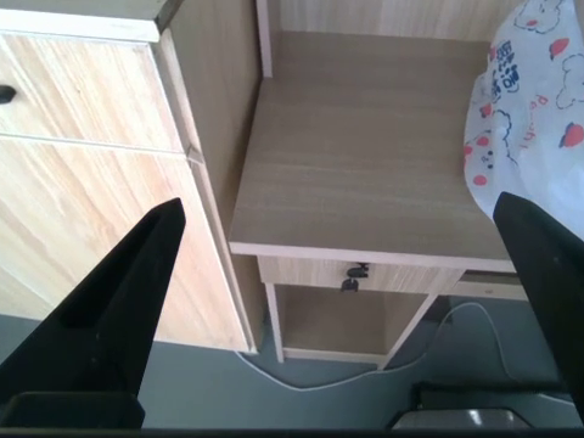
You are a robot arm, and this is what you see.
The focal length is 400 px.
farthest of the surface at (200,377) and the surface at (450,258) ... surface at (200,377)
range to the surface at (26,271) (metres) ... 0.789
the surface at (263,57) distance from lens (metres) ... 0.656
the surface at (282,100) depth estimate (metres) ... 0.656
